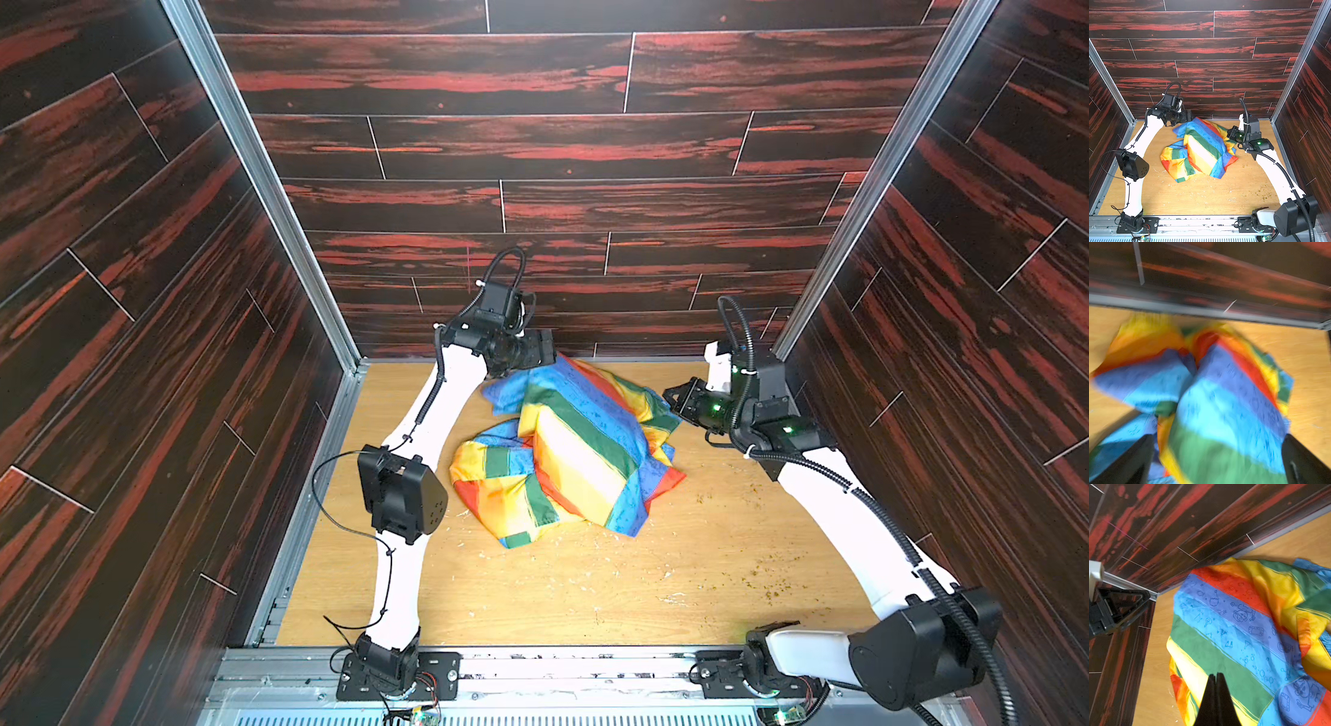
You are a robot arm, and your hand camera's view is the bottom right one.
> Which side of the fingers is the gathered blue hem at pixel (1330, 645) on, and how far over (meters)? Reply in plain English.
Centering the tool tip on the gathered blue hem at pixel (1330, 645) calls for a sideways translation of 0.23 meters to the right.
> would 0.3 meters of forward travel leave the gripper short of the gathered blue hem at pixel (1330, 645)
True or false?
False
